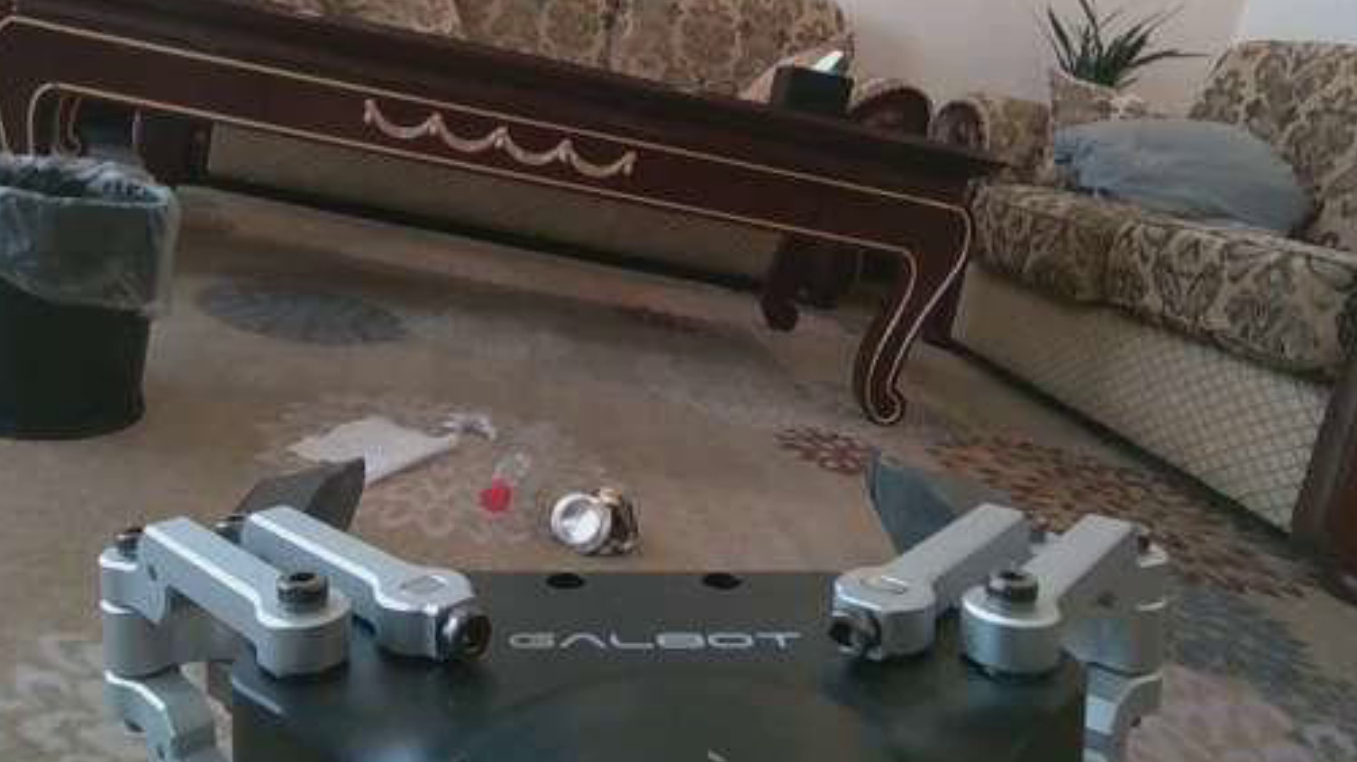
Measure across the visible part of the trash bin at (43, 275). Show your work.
Real span ~ 31.3 cm
Edges: (43, 158), (43, 436)
Span in the image = 436 - 158 = 278 px
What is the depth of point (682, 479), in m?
1.40
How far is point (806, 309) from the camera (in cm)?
288.3
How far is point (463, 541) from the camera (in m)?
1.08
